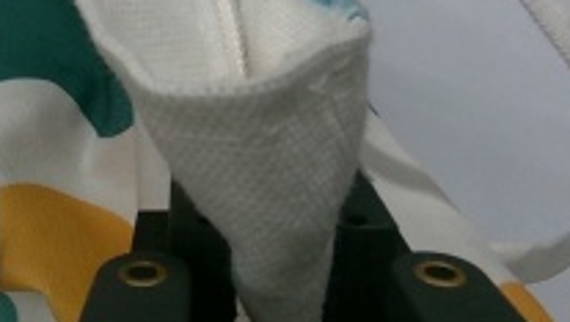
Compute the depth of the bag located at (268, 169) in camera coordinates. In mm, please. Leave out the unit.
71

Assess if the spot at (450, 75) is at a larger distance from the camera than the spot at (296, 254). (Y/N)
Y

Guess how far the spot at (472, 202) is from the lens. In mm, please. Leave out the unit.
257

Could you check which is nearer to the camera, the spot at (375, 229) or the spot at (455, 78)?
spot at (375, 229)

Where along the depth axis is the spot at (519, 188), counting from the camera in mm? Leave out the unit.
264

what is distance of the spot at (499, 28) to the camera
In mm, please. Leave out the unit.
343

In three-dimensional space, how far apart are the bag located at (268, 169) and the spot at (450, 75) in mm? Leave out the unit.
258

